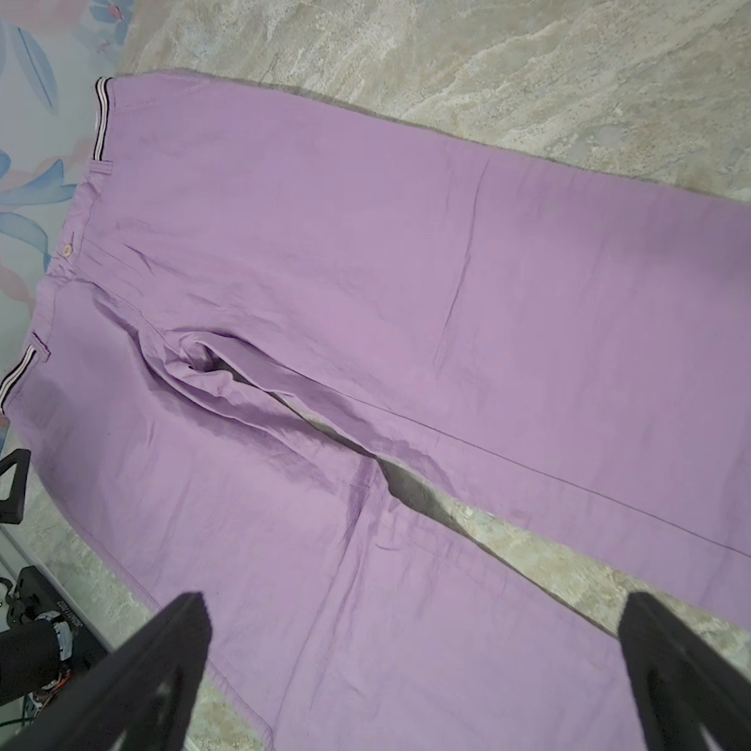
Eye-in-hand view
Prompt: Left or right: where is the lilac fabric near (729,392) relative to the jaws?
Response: Right.

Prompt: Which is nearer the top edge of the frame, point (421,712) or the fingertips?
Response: The fingertips.

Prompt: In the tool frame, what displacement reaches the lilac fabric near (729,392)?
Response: Right by 6.8 inches, down by 1.1 inches, forward by 5.9 inches.

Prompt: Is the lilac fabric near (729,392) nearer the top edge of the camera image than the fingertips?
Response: Yes.

